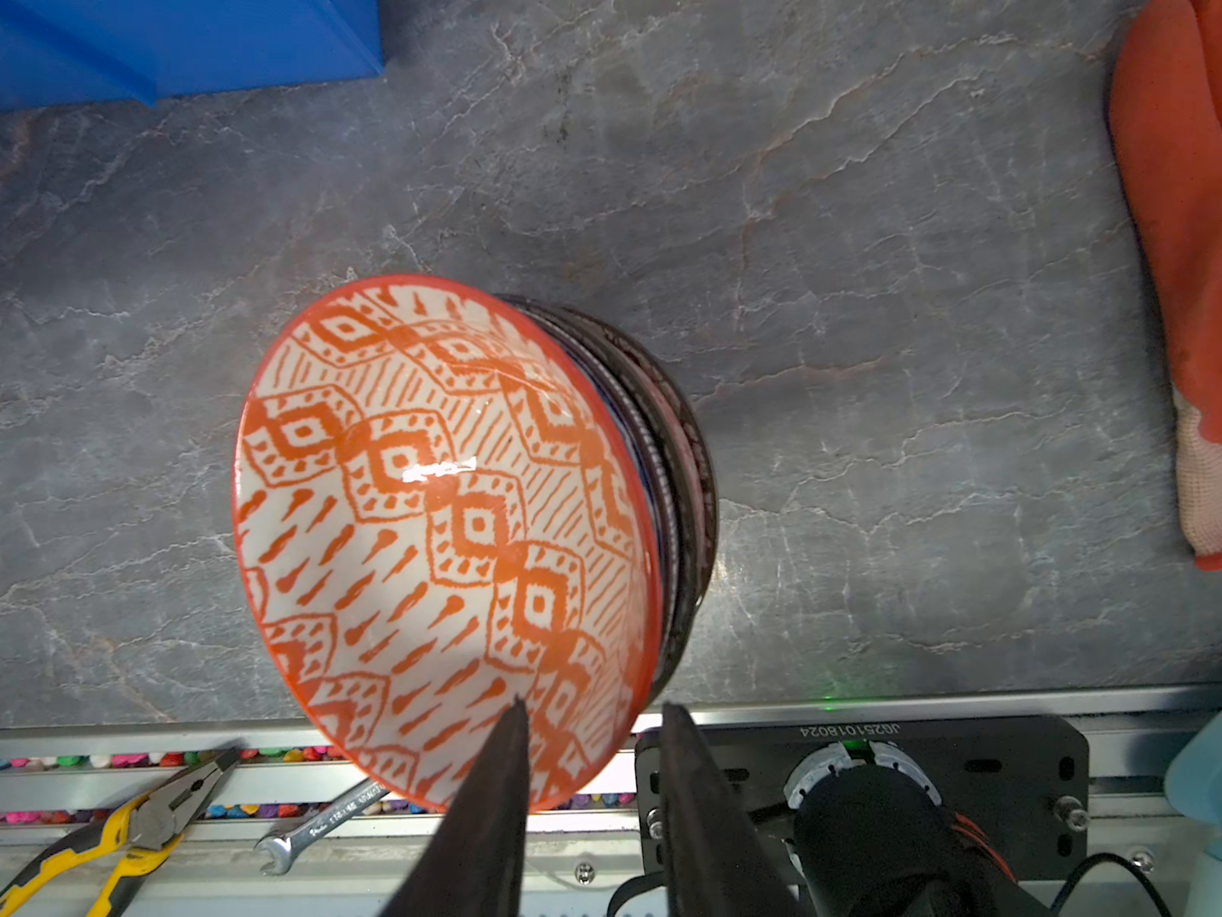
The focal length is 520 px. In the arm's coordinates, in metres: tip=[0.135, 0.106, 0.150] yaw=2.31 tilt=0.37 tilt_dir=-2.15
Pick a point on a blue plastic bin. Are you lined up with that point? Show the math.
Blue plastic bin: at (272, 40)
Spot straight below the gripper: (596, 672)
Error right in the picture ≈ -0.123 m
Error up in the picture ≈ 0.173 m
Picture right, in the arm's axes = (cos(yaw), sin(yaw)) = (cos(2.31), sin(2.31)) = (-0.674, 0.739)
Picture up, in the arm's axes = (-sin(yaw), cos(yaw)) = (-0.739, -0.674)
Move = error right * picture right + error up * picture up = -0.123 * (-0.674, 0.739) + 0.173 * (-0.739, -0.674) = (-0.045, -0.207) m
New position = tip + move = (0.135, 0.106) + (-0.045, -0.207) = (0.090, -0.101) m
Distance to move = sqrt((-0.045)^2 + (-0.207)^2) = 0.212 m
Lined up (within 0.02 m)? 0.212 >= 0.02, so no
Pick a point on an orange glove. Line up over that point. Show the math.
Orange glove: at (1193, 157)
Spot straight below the gripper: (596, 672)
Error right in the picture ≈ 0.203 m
Error up in the picture ≈ 0.134 m
Picture right, in the arm's axes = (cos(yaw), sin(yaw)) = (cos(2.31), sin(2.31)) = (-0.674, 0.739)
Picture up, in the arm's axes = (-sin(yaw), cos(yaw)) = (-0.739, -0.674)
Move = error right * picture right + error up * picture up = 0.203 * (-0.674, 0.739) + 0.134 * (-0.739, -0.674) = (-0.236, 0.060) m
New position = tip + move = (0.135, 0.106) + (-0.236, 0.060) = (-0.101, 0.166) m
Distance to move = sqrt((-0.236)^2 + 0.060^2) = 0.244 m
Already lined up (within 0.02 m)? 0.244 >= 0.02, so no
